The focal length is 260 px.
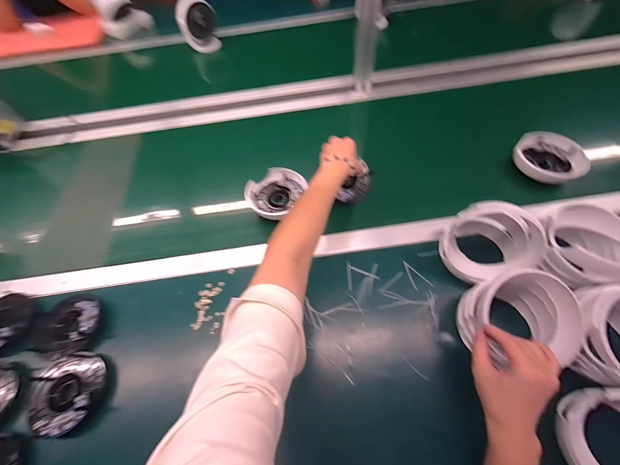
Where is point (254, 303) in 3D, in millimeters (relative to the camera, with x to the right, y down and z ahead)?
(-51, 65, 241)

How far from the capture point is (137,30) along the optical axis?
1.07 metres

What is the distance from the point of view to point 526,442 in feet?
0.88

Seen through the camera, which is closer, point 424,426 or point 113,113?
point 424,426

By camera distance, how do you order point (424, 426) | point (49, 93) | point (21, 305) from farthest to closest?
point (49, 93)
point (21, 305)
point (424, 426)

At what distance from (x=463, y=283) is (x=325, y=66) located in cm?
84.2

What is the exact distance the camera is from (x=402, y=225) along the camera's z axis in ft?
1.82

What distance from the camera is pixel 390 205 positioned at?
3.049 ft

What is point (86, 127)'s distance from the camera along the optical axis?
0.79 m

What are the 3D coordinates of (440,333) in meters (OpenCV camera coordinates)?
(0.197, 0.153, 0.396)

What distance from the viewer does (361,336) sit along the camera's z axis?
39.8cm

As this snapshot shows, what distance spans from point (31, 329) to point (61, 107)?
147.4 centimetres

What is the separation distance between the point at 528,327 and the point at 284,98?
845 millimetres

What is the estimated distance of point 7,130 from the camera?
71.2 centimetres

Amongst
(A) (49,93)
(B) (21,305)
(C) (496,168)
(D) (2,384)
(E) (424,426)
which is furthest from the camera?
(A) (49,93)

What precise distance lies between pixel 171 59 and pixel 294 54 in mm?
640

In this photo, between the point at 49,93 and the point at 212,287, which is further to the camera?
the point at 49,93

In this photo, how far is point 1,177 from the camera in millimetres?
1004

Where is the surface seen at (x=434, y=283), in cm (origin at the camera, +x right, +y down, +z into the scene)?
(20.7, 8.4, 43.3)

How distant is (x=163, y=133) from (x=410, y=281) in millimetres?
899

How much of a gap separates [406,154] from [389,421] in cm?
72.6

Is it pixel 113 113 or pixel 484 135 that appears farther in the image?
pixel 113 113

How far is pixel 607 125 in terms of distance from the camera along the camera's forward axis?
2.113ft
